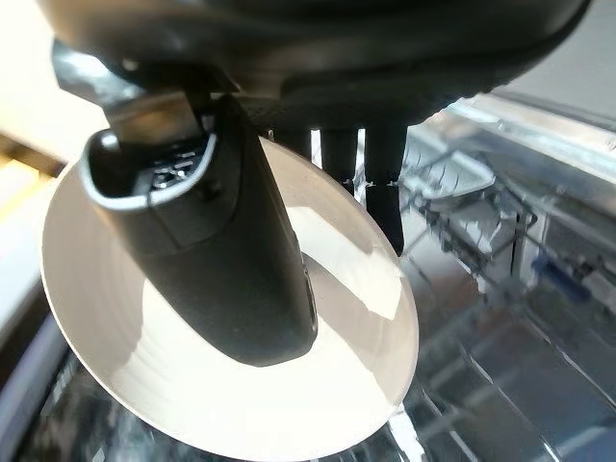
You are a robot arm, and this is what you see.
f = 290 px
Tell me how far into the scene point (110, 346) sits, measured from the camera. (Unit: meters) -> 0.166m.
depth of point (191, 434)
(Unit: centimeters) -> 15.7cm.
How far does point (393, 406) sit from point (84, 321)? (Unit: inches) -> 6.4in.
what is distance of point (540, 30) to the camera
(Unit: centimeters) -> 3.9cm.
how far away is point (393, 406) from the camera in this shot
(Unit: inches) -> 4.8in.
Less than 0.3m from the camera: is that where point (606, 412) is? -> Yep.
